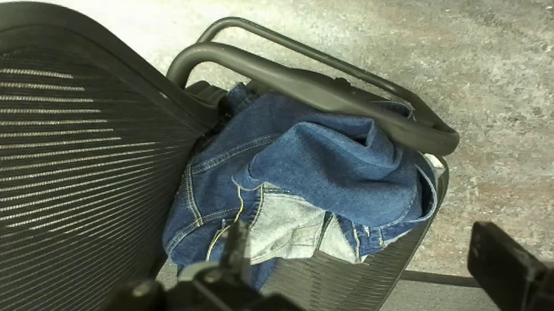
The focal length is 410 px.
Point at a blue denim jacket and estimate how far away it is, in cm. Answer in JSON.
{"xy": [301, 169], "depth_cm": 45.4}
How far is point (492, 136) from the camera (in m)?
1.13
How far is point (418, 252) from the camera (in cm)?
126.6
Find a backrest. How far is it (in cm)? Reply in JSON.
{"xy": [61, 131], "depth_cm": 34.0}
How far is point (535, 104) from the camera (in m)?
1.09
